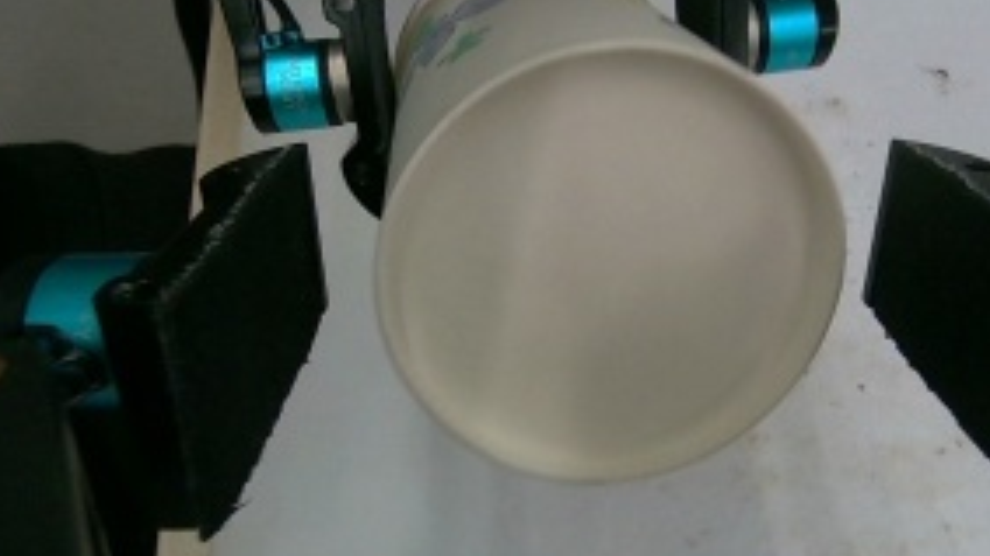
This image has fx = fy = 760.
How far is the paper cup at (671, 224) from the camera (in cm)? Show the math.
True size ≈ 5.0 cm
Opposite edges: (390, 196), (842, 242)
Apparent size = √((842 - 390)² + (242 - 196)²) = 454 px
Depth = focal length × true size / apparent size = 760 × 5.0 / 454 = 8.4 cm
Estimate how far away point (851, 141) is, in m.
0.271
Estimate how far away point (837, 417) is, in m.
0.218
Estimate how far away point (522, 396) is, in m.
0.091
